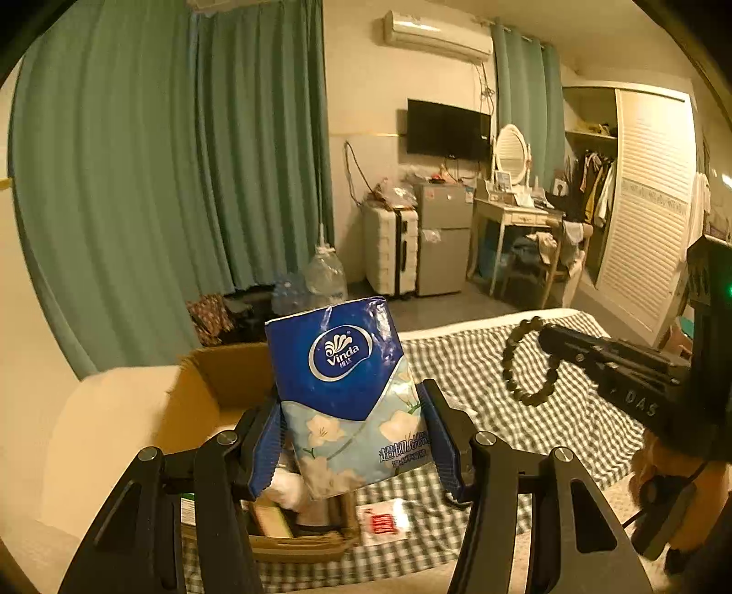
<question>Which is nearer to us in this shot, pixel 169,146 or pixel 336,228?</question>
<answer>Pixel 169,146.</answer>
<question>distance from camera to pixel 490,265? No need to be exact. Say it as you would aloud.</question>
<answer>Two hundred one centimetres.</answer>
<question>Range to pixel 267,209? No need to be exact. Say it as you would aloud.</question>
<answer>One hundred eighty-seven centimetres.</answer>
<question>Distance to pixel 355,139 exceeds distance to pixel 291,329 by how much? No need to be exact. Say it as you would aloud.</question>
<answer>One hundred fifty-eight centimetres.</answer>
